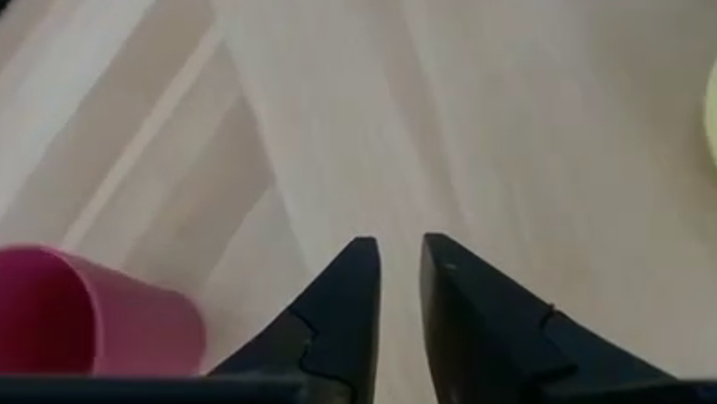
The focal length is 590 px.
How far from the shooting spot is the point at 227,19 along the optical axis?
0.719 feet

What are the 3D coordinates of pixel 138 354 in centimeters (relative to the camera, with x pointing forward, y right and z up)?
(24.8, -9.3, -6.4)

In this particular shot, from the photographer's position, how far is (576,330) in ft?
0.234

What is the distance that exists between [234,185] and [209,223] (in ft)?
0.091

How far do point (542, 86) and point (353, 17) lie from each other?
0.235ft

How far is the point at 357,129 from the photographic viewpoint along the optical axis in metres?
0.203

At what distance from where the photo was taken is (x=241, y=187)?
36.0cm

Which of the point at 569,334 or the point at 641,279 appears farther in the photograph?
the point at 641,279

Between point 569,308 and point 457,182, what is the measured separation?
52mm

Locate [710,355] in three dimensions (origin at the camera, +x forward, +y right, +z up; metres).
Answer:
(0.176, 0.102, -0.044)

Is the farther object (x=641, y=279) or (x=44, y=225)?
(x=44, y=225)

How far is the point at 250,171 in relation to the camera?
362 mm

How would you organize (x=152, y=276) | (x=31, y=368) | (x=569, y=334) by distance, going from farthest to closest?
(x=152, y=276), (x=31, y=368), (x=569, y=334)

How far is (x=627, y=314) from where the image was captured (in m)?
0.180

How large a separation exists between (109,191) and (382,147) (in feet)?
0.781

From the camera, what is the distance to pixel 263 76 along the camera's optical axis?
0.212m

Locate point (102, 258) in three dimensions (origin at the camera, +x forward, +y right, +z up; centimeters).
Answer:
(36.0, -16.0, -3.5)

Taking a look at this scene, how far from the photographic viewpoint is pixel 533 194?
0.191m

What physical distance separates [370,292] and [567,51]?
15.2cm

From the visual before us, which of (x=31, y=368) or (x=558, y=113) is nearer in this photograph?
(x=558, y=113)

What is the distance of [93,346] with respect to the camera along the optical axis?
316 mm

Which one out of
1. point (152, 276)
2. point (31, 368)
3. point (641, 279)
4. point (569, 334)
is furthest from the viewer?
point (152, 276)

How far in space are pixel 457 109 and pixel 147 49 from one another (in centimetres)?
26.7
